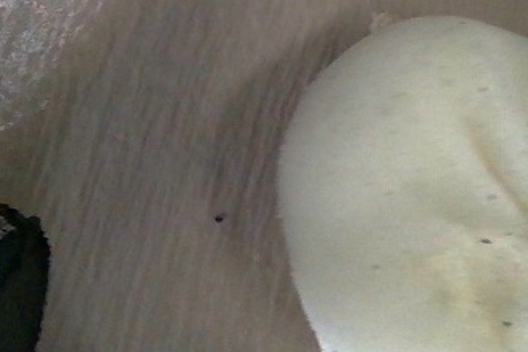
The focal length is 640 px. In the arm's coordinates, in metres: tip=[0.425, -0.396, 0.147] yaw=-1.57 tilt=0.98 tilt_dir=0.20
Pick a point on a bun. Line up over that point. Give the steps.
Bun: at (452, 214)
Where the gripper would land: (282, 237)
Error right in the picture ~ 0.024 m
Error up in the picture ~ -0.002 m
Picture right, in the arm's axes = (cos(yaw), sin(yaw)) = (cos(-1.57), sin(-1.57)) = (0.001, -1.000)
Picture up, in the arm's axes = (-sin(yaw), cos(yaw)) = (1.000, 0.001)
Move = error right * picture right + error up * picture up = 0.024 * (0.001, -1.000) + (-0.002) * (1.000, 0.001) = (-0.002, -0.024) m
Target = tip + move = (0.425, -0.396) + (-0.002, -0.024) = (0.423, -0.420) m
Distance to move = sqrt((-0.002)**2 + (-0.024)**2) = 0.024 m
Lined up to begin with (within 0.02 m)? 0.024 >= 0.02, so no
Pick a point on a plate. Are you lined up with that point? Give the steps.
Plate: at (115, 31)
Where the gripper would land: (282, 237)
Error right in the picture ~ -0.042 m
Error up in the picture ~ 0.053 m
Picture right, in the arm's axes = (cos(yaw), sin(yaw)) = (cos(-1.57), sin(-1.57)) = (0.001, -1.000)
Picture up, in the arm's axes = (-sin(yaw), cos(yaw)) = (1.000, 0.001)
Move = error right * picture right + error up * picture up = -0.042 * (0.001, -1.000) + 0.053 * (1.000, 0.001) = (0.053, 0.042) m
Target = tip + move = (0.425, -0.396) + (0.053, 0.042) = (0.478, -0.354) m
Distance to move = sqrt(0.053**2 + 0.042**2) = 0.068 m
Lined up (within 0.02 m)? 0.068 >= 0.02, so no
